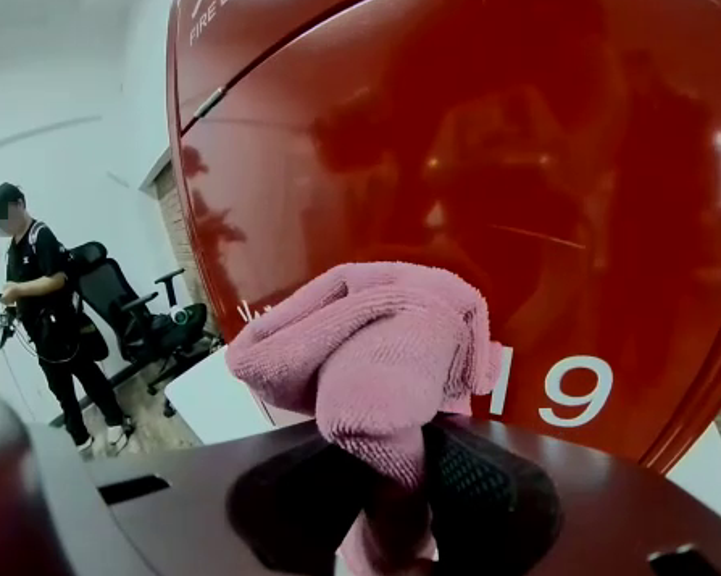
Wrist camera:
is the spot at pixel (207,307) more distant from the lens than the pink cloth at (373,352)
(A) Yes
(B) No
(A)
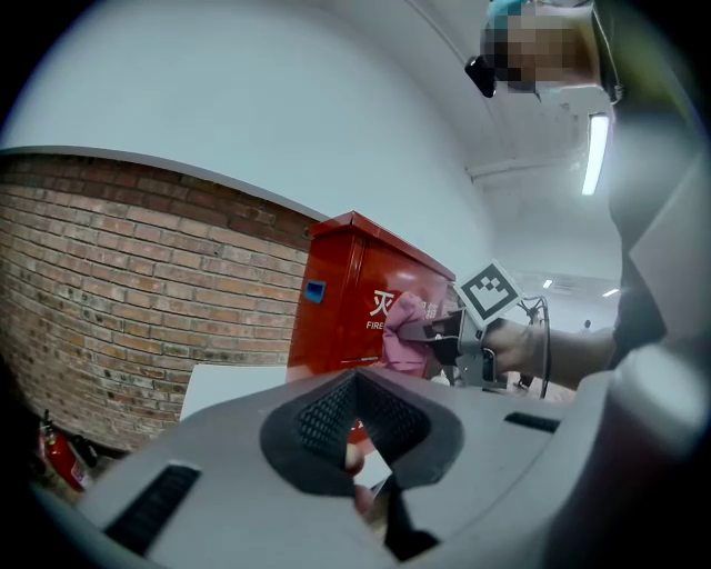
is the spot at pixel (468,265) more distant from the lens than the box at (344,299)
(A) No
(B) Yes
(B)
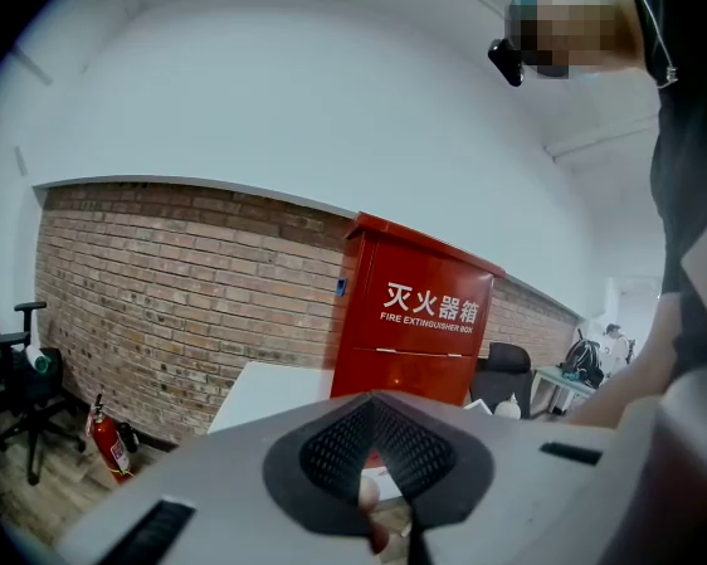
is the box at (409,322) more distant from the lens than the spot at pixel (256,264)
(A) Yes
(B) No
(B)
